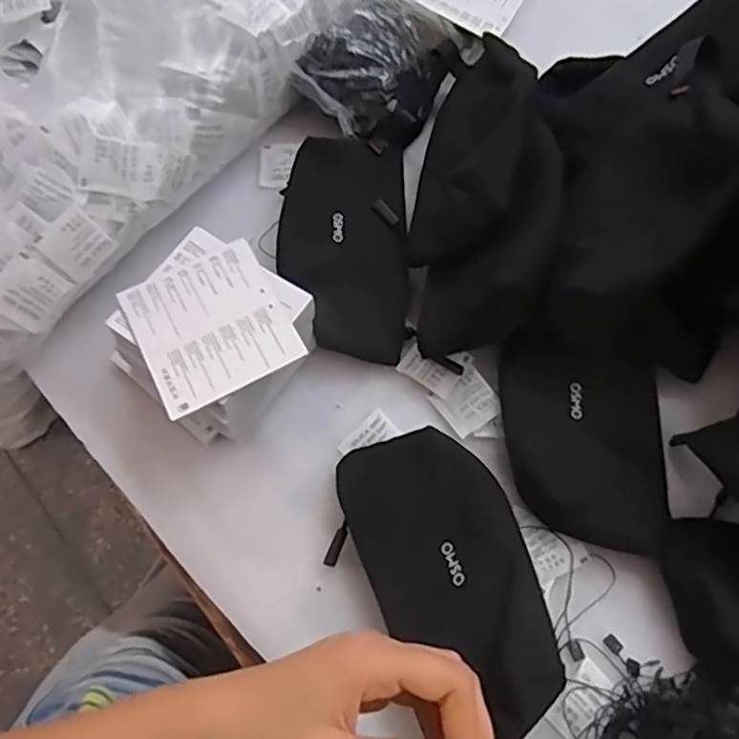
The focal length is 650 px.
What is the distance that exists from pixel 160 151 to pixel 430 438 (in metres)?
0.286

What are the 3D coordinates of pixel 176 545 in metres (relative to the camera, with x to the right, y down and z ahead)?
(-0.126, 0.115, 0.427)

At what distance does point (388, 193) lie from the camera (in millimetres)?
502

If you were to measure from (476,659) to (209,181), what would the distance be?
406 millimetres

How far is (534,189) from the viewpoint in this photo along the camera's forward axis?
426mm

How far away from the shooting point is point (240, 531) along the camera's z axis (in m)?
0.431

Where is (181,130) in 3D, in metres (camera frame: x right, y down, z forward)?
(-0.138, -0.175, 0.481)

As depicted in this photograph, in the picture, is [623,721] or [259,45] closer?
[623,721]

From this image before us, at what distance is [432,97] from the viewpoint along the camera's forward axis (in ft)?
1.838

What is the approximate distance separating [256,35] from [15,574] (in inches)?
42.49

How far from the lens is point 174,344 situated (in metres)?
0.409

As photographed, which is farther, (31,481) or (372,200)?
(31,481)

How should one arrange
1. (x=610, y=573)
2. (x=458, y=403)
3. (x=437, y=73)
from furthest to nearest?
(x=437, y=73)
(x=458, y=403)
(x=610, y=573)

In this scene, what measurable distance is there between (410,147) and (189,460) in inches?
12.40

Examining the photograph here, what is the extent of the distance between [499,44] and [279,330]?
10.87 inches

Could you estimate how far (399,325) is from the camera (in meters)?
0.485

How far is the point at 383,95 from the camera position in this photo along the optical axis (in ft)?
1.747

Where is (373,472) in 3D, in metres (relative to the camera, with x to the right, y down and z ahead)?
(0.003, 0.065, 0.413)

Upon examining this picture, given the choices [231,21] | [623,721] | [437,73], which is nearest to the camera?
[623,721]

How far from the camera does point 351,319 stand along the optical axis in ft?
1.575

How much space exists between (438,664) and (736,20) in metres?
0.448

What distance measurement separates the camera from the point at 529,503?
41.1cm
